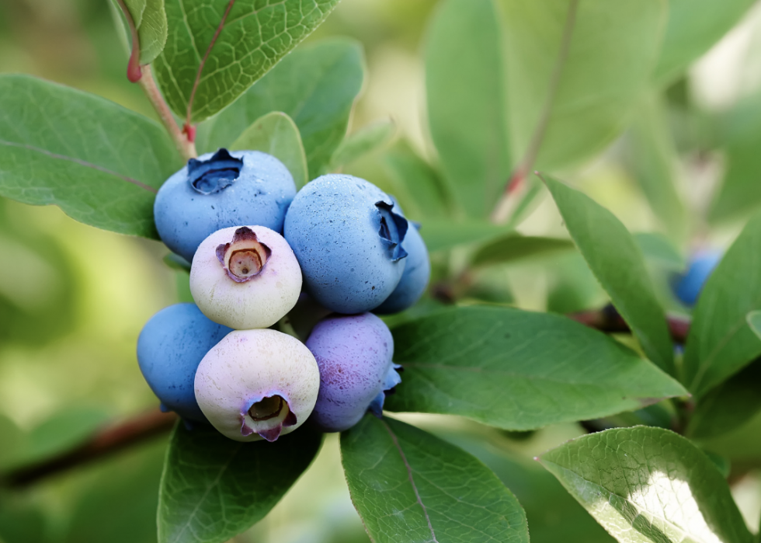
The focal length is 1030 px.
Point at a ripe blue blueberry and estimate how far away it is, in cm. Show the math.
Pixel: (221, 197)
Endpoints: (154, 219), (290, 174)
Size in pixels = √((290 − 154)² + (219 − 174)²) = 143 px
Real size ≈ 1.5 cm
Depth = focal length × real size ÷ size in pixels = 1030 × 1.5 ÷ 143 = 10.8 cm
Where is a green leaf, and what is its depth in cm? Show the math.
Pixel: (519, 369)
Endpoints: (395, 357), (684, 390)
Size in pixels = √((684 − 395)² + (390 − 357)²) = 291 px
Real size ≈ 3.3 cm
Depth = focal length × real size ÷ size in pixels = 1030 × 3.3 ÷ 291 = 11.7 cm
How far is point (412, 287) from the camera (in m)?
0.116
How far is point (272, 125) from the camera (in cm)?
11.3
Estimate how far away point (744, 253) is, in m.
0.127
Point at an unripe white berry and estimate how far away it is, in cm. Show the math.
Pixel: (257, 385)
Endpoints: (196, 395), (319, 374)
Size in pixels = √((319 − 196)² + (395 − 374)²) = 125 px
Real size ≈ 1.2 cm
Depth = focal length × real size ÷ size in pixels = 1030 × 1.2 ÷ 125 = 9.9 cm
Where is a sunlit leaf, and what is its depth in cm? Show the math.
Pixel: (616, 269)
Endpoints: (545, 175), (674, 370)
Size in pixels = √((674 − 545)² + (370 − 175)²) = 234 px
Real size ≈ 2.7 cm
Depth = focal length × real size ÷ size in pixels = 1030 × 2.7 ÷ 234 = 11.9 cm
